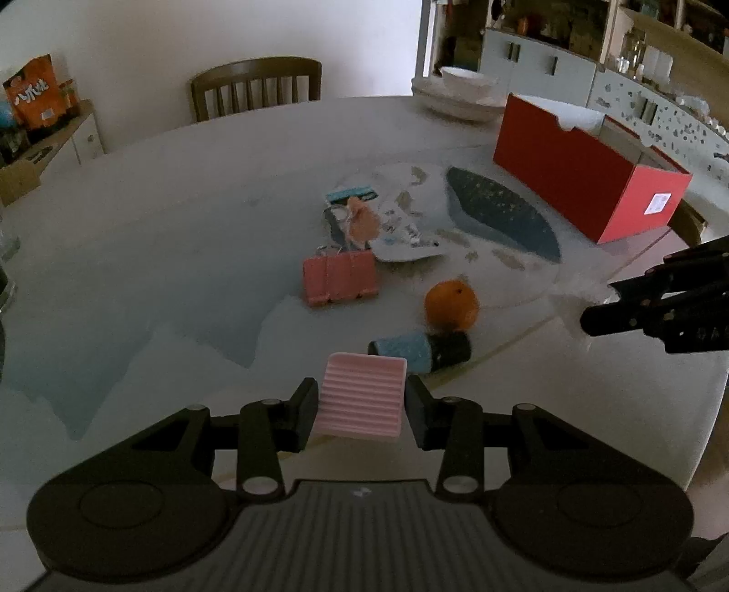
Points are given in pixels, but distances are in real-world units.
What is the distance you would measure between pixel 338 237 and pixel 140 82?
1.111 metres

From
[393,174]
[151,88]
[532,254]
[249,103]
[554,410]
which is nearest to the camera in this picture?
[554,410]

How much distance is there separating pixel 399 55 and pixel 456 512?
1.554 metres

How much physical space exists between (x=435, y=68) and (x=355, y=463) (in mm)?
3380

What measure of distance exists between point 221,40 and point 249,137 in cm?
80.0

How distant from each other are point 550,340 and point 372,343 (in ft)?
0.465

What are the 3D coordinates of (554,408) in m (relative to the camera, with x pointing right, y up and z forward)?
(0.129, -0.070, 0.193)

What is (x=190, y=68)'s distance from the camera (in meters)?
0.851

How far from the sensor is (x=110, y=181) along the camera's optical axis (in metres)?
0.379

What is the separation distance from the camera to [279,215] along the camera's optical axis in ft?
1.042

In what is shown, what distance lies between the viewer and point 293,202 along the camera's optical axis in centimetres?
33.3

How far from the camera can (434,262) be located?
0.280 metres

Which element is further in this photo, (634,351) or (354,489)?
(634,351)

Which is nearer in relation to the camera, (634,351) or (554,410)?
(554,410)

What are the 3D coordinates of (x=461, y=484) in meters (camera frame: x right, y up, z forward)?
(0.020, -0.037, 0.060)

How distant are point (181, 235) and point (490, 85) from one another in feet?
1.896

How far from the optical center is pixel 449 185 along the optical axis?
37.6 cm

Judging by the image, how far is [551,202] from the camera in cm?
36.7

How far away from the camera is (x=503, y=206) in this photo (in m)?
0.354

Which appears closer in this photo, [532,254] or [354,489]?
[354,489]

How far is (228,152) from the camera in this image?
1.371 ft

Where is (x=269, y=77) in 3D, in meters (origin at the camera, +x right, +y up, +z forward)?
(-0.311, 0.776, 0.955)

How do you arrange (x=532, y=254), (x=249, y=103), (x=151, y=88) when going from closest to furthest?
(x=532, y=254) → (x=151, y=88) → (x=249, y=103)
